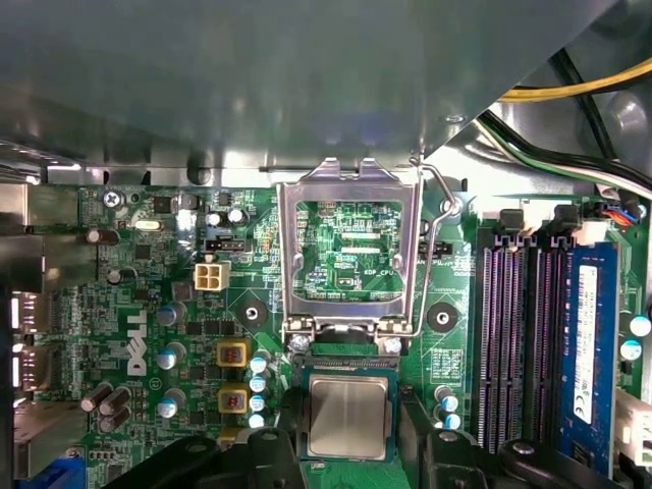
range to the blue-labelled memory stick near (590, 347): 13.5 cm
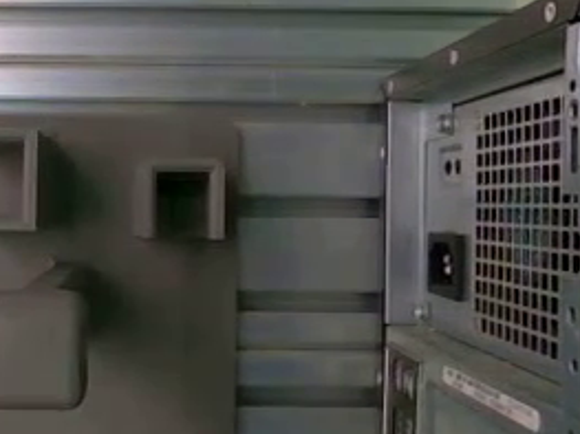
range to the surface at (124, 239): 35.6 cm
